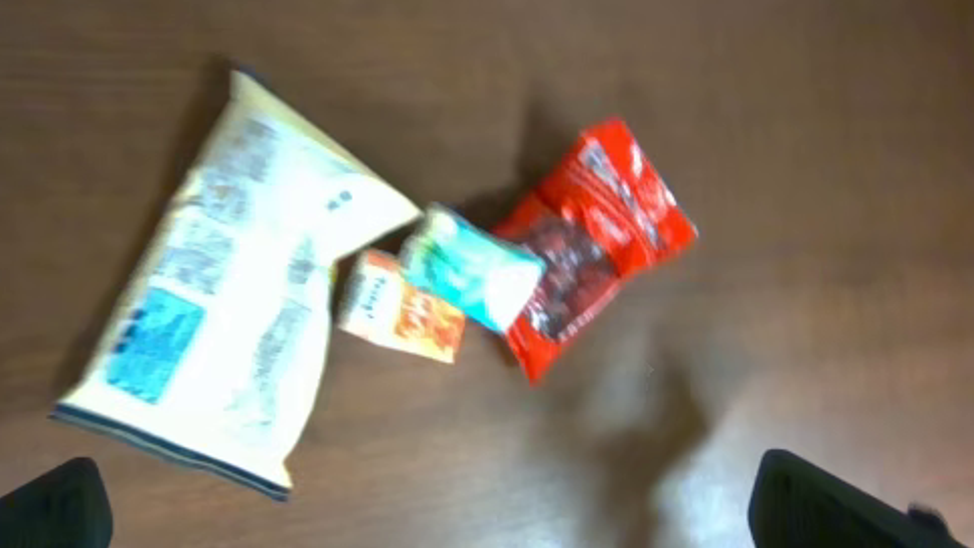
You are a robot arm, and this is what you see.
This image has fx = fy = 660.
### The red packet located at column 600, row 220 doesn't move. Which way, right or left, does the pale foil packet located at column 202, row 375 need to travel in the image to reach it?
right

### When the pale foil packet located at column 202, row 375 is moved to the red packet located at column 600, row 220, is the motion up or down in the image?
up

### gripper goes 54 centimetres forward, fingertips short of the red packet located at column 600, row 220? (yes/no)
no

